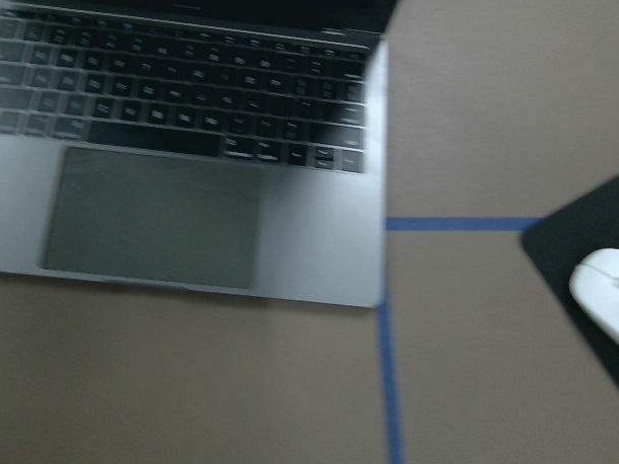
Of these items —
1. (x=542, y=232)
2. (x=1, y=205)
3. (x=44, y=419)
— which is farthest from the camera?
(x=542, y=232)

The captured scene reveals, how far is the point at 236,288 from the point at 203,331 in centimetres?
3.5

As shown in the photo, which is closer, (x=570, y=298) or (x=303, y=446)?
(x=303, y=446)

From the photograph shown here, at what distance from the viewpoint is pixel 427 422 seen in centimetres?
30.1

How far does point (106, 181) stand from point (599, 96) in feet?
1.252

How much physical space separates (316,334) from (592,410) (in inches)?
7.44

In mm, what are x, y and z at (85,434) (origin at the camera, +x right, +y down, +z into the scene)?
(-136, 123, 285)

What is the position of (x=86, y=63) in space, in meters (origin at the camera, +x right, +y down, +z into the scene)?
(-0.163, -0.124, 0.343)

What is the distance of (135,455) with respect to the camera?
28.4cm

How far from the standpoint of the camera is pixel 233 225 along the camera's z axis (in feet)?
1.059

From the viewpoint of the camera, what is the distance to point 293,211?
1.080 feet

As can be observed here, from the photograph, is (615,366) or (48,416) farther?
(615,366)

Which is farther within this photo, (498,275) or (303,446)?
(498,275)

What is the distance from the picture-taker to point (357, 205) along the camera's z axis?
33.2 centimetres

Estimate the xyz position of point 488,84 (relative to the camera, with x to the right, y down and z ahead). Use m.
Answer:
(0.141, -0.116, 0.370)

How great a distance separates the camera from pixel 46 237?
0.311 metres

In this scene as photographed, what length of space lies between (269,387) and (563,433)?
0.634ft

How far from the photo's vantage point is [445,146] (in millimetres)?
353

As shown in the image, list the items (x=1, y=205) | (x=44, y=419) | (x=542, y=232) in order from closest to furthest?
(x=44, y=419) → (x=1, y=205) → (x=542, y=232)

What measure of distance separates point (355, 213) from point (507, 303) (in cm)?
12.2

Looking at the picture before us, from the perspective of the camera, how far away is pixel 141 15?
355 millimetres

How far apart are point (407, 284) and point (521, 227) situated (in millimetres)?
96

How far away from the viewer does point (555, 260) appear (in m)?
0.336
